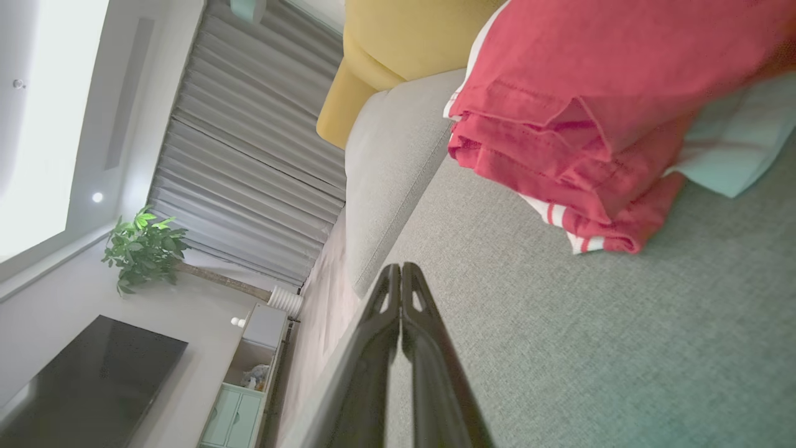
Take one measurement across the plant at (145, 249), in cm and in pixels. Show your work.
Actual span ≈ 78.4 cm
Edges: (129, 294), (157, 217)
Apparent span = √((157 − 129)² + (294 − 217)²) = 82 px
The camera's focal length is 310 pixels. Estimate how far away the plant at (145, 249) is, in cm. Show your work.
Distance from the camera = focal length × actual span / apparent span = 310 × 78.4 / 82 = 296.4 cm
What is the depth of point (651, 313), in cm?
11.9
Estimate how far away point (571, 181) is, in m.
0.122
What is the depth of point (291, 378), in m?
2.424
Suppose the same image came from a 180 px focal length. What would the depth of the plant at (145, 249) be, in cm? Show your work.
Distance from the camera = focal length × actual span / apparent span = 180 × 78.4 / 82 = 172.1 cm
